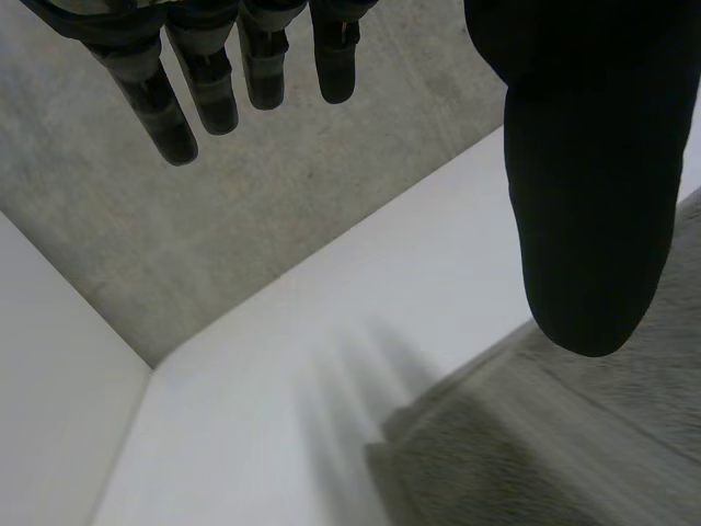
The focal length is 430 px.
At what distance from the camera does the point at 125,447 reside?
18.13 inches

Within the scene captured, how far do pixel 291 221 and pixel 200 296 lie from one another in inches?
6.87

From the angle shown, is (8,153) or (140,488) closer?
(140,488)

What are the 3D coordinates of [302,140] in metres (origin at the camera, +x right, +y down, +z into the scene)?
(-0.070, -0.181, 0.617)

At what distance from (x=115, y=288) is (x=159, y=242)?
91 mm

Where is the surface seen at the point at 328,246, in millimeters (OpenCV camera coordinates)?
(-36, -31, 653)

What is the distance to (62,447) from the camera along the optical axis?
15.58 inches

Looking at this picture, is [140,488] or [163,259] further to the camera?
[163,259]

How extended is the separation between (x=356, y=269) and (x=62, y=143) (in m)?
0.412

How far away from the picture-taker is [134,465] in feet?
1.361

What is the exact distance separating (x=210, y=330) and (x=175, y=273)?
9.7 centimetres

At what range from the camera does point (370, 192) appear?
659mm

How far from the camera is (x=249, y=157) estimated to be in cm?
60.5

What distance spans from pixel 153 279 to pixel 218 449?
1.130ft

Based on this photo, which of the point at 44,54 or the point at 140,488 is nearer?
the point at 140,488

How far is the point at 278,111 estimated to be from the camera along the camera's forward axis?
599 mm

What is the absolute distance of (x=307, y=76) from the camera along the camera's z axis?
59.5 cm

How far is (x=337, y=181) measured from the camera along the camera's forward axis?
0.643m

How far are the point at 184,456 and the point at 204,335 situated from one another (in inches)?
10.50

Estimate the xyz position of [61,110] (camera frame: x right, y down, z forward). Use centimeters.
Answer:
(-36.6, -19.8, 53.8)

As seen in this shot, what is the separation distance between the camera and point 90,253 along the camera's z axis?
58.9cm
